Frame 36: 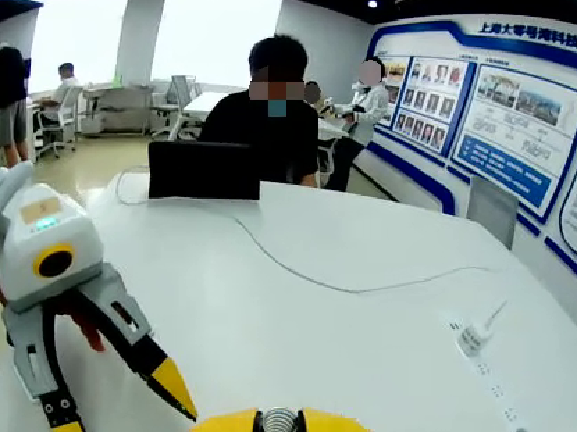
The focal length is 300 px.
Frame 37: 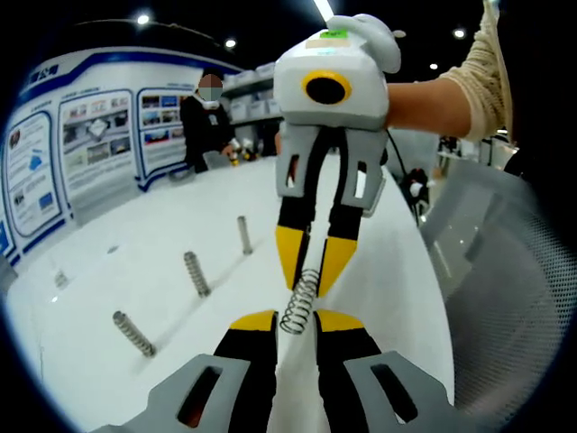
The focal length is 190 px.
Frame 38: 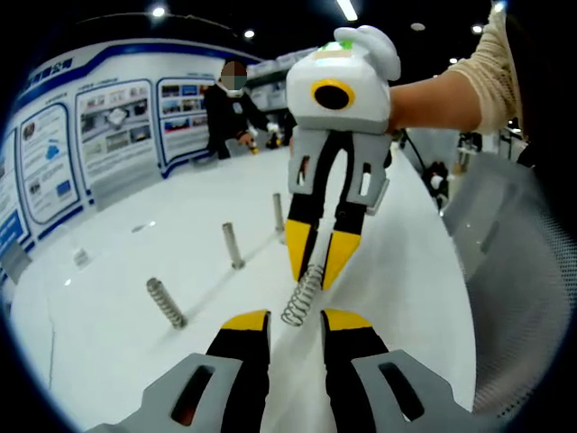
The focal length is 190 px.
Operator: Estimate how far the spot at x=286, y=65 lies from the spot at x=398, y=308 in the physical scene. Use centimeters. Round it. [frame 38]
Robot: Approx. 284 centimetres
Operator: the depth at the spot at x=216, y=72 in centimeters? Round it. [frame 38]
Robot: Approx. 197 centimetres
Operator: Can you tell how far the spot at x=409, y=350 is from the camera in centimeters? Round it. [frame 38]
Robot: Approx. 11 centimetres
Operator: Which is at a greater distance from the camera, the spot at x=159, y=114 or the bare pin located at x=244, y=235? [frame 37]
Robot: The spot at x=159, y=114
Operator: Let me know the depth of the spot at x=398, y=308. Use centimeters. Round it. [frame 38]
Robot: Approx. 15 centimetres
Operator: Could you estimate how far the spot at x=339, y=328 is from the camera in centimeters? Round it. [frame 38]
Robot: Approx. 8 centimetres
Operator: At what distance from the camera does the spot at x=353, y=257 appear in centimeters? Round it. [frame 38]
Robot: Approx. 22 centimetres
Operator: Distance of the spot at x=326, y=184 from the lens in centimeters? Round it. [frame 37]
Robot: Approx. 61 centimetres
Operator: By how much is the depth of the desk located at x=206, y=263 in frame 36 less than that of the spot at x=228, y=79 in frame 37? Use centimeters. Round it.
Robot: 181 centimetres
